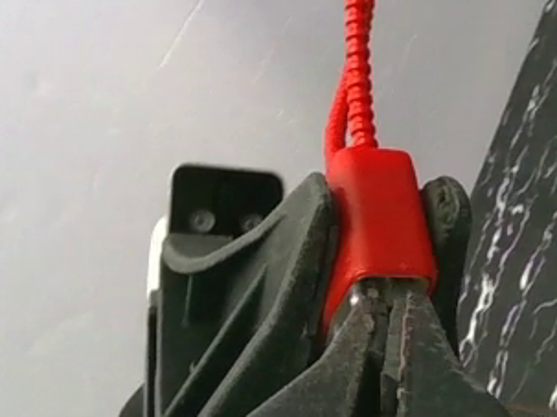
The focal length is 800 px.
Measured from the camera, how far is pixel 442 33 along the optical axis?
84.6 cm

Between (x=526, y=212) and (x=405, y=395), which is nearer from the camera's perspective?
(x=405, y=395)

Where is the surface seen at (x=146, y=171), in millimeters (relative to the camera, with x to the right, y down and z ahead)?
(-117, -34, 772)

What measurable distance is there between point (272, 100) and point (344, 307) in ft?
2.184

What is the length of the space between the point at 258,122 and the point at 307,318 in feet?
2.128

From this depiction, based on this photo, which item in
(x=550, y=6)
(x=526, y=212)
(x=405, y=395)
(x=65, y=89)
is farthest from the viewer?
(x=550, y=6)

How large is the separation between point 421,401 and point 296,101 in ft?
2.392

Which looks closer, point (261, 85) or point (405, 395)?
point (405, 395)

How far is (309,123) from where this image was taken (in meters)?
0.812

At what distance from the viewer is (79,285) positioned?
763mm

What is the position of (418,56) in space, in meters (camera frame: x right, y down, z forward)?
(0.150, -0.162, 0.839)

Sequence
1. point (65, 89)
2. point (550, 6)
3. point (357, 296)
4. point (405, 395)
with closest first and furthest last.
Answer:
point (405, 395), point (357, 296), point (65, 89), point (550, 6)

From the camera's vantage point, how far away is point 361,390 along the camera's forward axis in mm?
95

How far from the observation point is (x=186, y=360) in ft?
0.711

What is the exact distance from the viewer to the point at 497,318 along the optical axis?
0.681m

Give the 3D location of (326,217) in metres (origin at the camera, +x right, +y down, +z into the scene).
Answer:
(0.009, 0.002, 0.150)

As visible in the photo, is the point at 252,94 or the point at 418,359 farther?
the point at 252,94

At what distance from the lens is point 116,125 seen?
0.763 m

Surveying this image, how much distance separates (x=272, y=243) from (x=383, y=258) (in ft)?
0.118

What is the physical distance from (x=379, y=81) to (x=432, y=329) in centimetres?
73.1

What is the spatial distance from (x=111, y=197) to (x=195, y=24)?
17.8 centimetres

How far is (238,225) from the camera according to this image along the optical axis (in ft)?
0.976

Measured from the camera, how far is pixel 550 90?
74.4 centimetres
